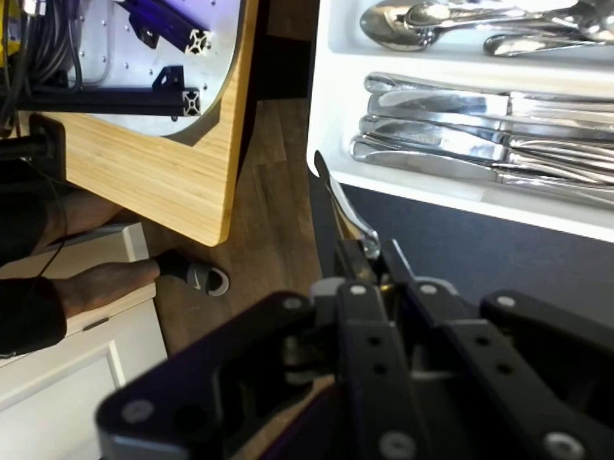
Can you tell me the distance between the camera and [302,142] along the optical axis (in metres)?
1.318

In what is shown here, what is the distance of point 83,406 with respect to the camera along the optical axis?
1573 mm

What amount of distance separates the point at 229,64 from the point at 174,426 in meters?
0.422

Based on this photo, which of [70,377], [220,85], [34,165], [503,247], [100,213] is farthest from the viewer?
[70,377]

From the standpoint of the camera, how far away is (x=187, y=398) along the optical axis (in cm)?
8.7

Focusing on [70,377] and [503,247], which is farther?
[70,377]

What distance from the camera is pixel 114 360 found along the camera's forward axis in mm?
1672

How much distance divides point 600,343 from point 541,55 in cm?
28.2

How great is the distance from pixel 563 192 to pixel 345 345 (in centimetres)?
29.8

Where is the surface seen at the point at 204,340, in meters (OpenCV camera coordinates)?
(-0.023, 0.025, 0.105)

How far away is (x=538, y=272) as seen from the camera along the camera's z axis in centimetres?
37.1

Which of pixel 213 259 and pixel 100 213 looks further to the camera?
pixel 213 259

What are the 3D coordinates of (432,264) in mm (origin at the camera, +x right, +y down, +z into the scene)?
(108, 30, 413)

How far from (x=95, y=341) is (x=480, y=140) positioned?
1.577 meters

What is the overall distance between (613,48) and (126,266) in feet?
4.528

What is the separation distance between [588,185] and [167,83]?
384 mm

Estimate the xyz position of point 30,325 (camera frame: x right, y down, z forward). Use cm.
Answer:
(-64.7, 22.4, 106.7)

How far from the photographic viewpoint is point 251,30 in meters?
0.454

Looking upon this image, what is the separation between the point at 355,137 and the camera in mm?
410

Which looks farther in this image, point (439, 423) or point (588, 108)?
point (588, 108)

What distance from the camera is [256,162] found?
1401mm

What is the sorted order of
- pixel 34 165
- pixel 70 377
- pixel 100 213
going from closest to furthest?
pixel 34 165, pixel 100 213, pixel 70 377

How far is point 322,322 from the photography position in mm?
123
